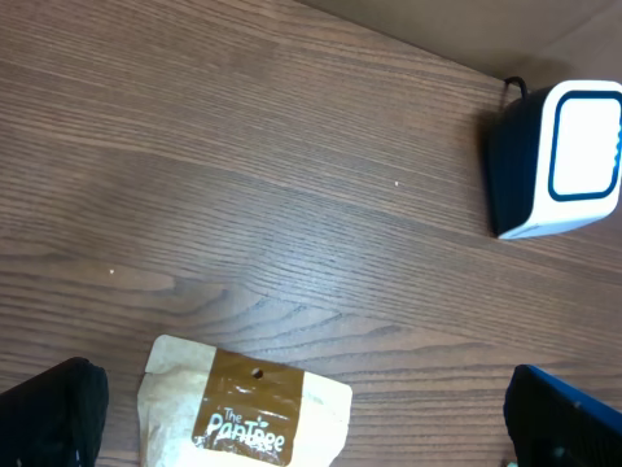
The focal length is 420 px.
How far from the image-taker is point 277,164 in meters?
0.34

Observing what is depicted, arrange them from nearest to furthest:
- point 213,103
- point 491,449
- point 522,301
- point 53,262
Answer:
point 53,262 → point 213,103 → point 491,449 → point 522,301

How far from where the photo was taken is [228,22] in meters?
0.35

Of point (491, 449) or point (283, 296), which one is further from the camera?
point (491, 449)

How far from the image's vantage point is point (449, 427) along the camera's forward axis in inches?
13.99

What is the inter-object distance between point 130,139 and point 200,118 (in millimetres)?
55

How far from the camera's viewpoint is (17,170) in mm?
287

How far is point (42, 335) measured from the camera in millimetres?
279

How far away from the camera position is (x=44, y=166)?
29.3cm

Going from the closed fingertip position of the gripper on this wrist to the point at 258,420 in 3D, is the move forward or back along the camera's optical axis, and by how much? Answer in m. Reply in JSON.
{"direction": "forward", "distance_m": 0.190}

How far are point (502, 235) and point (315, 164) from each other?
0.18m

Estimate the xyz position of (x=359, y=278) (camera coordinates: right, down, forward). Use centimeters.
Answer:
(4.0, 3.7, 34.9)

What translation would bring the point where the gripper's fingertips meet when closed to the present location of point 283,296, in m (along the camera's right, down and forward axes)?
(-0.019, 0.015, 0.234)

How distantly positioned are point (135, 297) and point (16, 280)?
7.8 centimetres

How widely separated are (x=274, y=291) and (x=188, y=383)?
9.0cm

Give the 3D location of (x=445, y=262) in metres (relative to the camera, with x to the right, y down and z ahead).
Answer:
(0.118, 0.026, 0.374)

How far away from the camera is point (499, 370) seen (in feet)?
1.23

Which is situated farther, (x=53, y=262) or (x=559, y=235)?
(x=559, y=235)

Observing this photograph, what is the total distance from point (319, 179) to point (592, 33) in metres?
0.25

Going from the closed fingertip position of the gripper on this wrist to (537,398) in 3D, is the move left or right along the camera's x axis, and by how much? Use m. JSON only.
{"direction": "right", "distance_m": 0.048}

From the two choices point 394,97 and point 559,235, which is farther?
point 559,235

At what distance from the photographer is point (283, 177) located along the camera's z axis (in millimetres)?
342

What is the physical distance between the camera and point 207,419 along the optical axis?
27.7 cm

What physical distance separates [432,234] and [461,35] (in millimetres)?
180

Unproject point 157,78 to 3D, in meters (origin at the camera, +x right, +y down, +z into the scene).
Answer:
(-0.120, -0.120, 0.324)

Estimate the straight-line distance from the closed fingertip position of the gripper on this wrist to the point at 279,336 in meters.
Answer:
0.23

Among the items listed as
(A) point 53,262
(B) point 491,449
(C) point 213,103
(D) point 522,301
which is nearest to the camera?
(A) point 53,262
